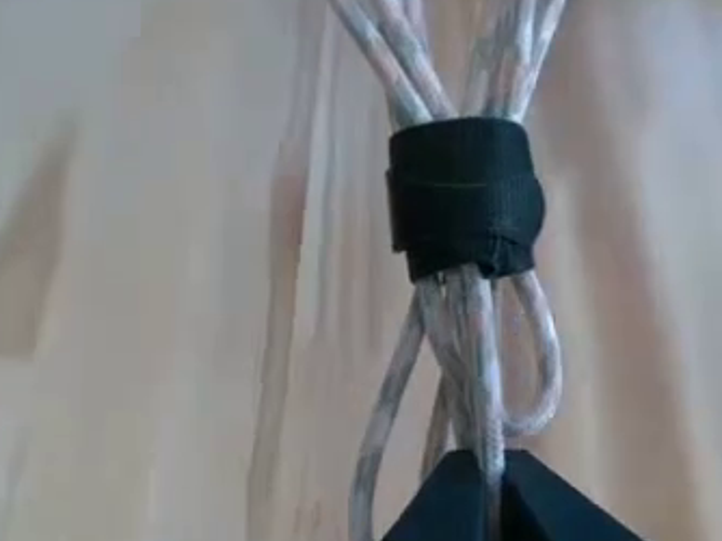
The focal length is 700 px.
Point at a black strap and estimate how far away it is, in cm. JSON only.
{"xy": [468, 206], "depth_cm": 10.0}
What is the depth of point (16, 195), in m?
0.29
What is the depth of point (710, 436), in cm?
31.6
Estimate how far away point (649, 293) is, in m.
0.34
